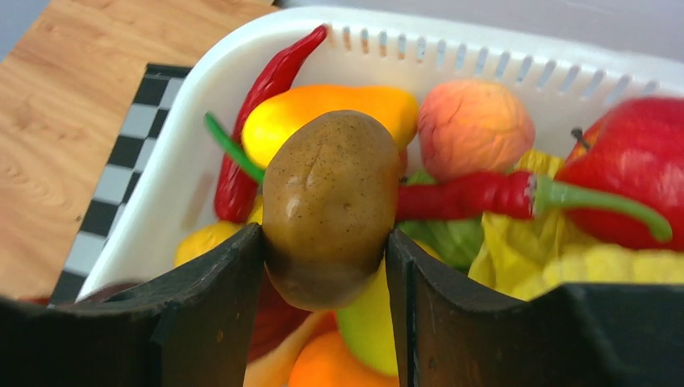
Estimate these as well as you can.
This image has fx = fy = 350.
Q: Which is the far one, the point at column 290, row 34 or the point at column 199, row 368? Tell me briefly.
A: The point at column 290, row 34 is more distant.
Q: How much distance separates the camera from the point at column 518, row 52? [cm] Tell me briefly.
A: 18.8 centimetres or so.
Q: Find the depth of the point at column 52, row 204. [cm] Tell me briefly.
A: 39.7 centimetres.
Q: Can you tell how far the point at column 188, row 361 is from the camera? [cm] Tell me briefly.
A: Its depth is about 7.5 centimetres.
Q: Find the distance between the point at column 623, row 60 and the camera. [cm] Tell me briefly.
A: Its depth is about 17.6 centimetres.
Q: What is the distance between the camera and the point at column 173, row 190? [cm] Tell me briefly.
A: Roughly 23.0 centimetres from the viewpoint.
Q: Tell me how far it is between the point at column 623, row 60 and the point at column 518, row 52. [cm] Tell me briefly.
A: It's about 5.0 centimetres.
